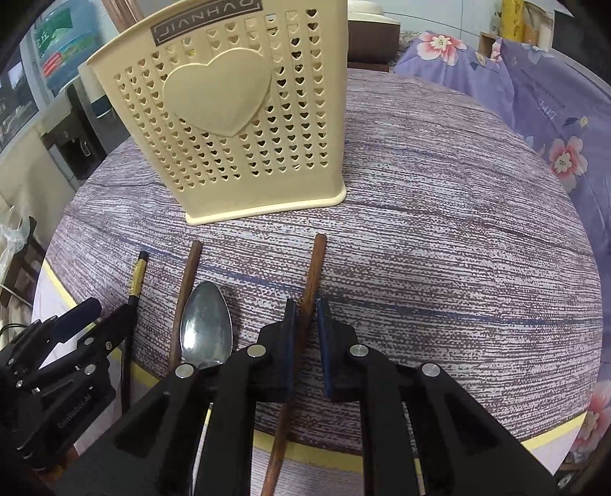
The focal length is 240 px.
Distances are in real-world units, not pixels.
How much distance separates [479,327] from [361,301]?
7.9 centimetres

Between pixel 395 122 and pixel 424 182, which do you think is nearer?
pixel 424 182

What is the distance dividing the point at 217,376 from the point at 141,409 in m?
0.03

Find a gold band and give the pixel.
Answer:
(136,278)

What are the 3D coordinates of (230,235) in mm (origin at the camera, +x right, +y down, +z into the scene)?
(-55, -8, 166)

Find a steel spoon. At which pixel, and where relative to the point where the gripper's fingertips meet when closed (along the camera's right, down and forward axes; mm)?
(206, 324), offset (-54, 5, -16)

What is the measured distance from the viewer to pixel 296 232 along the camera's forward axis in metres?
0.16

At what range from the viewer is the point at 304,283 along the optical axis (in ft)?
0.46

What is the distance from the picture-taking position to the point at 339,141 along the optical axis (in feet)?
0.43

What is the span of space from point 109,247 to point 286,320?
20.9cm

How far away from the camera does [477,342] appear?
4.06 inches

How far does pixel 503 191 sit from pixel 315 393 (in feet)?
0.78

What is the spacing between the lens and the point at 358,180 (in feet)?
0.61

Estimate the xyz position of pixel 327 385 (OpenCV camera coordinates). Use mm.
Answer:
(7, 45, 66)

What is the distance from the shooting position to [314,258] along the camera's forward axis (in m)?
0.15

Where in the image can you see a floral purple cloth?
(535, 114)

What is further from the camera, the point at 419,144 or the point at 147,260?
the point at 419,144

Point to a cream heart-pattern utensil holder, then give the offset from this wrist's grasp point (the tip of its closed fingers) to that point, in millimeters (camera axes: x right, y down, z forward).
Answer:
(229, 114), offset (-41, -106, -25)

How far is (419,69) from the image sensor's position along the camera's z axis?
0.42 metres

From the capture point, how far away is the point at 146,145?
11.2cm

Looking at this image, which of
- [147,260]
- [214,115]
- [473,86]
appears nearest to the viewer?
[214,115]

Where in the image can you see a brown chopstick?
(187, 290)
